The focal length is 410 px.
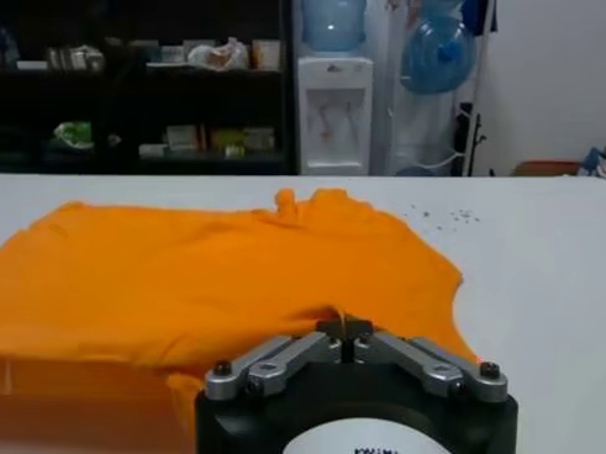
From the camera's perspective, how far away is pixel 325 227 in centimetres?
52.7

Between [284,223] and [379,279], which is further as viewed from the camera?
[284,223]

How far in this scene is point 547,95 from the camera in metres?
1.93

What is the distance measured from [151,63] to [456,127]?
1.45 meters

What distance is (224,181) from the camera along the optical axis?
27.40 inches

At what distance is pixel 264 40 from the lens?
1.70 metres

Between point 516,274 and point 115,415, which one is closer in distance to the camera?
point 115,415

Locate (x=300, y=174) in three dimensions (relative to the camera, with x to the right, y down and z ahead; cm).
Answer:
(-0.9, -23.2, 179.4)

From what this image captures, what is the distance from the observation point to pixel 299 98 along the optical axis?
64.49 inches

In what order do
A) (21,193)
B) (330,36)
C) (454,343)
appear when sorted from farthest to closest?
1. (330,36)
2. (21,193)
3. (454,343)

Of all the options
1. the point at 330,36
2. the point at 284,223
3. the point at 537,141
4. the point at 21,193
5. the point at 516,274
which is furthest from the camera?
the point at 537,141

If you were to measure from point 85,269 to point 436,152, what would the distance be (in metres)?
1.92

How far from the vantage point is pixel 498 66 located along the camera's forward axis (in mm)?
1884

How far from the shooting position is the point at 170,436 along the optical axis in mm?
278

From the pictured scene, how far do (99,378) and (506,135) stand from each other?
2.19 m

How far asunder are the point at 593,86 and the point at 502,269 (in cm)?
203.2

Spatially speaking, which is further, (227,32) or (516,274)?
(227,32)

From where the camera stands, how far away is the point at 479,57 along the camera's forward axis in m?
1.55

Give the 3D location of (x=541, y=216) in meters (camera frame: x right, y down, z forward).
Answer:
(0.333, -0.015, 0.545)

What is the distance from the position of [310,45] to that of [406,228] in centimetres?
138.6

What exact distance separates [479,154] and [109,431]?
7.095 ft

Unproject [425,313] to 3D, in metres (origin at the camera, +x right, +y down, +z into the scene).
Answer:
(0.114, 0.081, 0.371)

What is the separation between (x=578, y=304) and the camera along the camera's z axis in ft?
1.24
